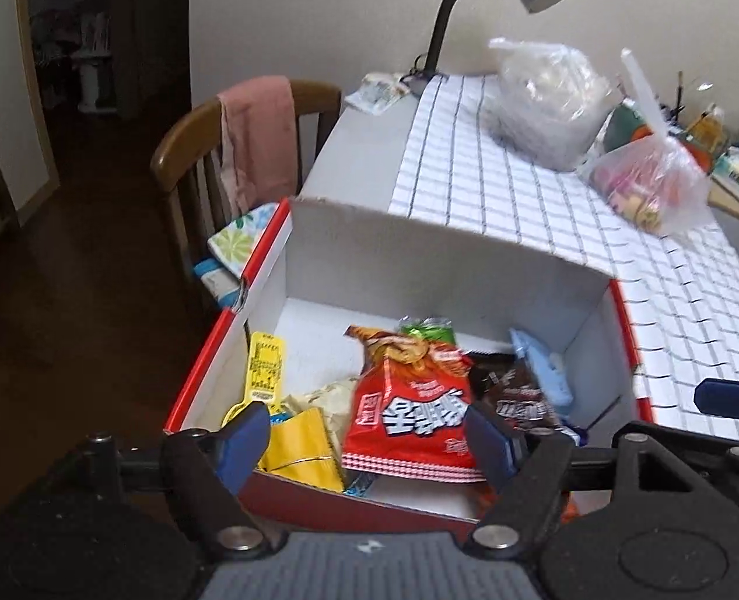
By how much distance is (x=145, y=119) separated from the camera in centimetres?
222.9

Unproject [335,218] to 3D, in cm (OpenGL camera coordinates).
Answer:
(-2.7, 6.4, -33.9)

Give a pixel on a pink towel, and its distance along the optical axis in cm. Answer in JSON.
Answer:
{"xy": [256, 144], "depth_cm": 73.2}

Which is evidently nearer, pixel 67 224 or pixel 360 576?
pixel 360 576

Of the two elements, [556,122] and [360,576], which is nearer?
[360,576]

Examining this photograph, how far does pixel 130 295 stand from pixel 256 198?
2.553 feet

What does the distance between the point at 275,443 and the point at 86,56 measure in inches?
122.08

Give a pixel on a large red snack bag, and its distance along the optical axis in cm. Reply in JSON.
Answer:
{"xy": [410, 413], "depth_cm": 26.4}

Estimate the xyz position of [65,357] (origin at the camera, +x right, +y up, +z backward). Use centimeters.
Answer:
(-92.6, -17.1, -108.7)

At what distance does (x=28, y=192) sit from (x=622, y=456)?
2151 mm

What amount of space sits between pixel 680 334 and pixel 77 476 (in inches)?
23.25

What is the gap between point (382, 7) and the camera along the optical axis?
2.809ft

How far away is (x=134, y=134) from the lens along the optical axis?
2.084 meters

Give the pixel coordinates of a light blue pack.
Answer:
(539,368)

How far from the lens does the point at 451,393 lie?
0.944ft

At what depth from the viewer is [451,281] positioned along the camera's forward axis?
363 millimetres

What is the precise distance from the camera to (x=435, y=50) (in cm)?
79.7

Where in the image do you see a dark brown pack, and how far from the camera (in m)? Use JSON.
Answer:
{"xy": [519, 400], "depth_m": 0.269}

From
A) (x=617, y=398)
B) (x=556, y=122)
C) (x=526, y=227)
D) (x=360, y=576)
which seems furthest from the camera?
(x=556, y=122)

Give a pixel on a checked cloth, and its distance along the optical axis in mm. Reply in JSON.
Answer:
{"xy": [548, 207], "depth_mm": 595}

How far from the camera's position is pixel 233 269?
727 mm

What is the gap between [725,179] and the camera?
2.626 ft
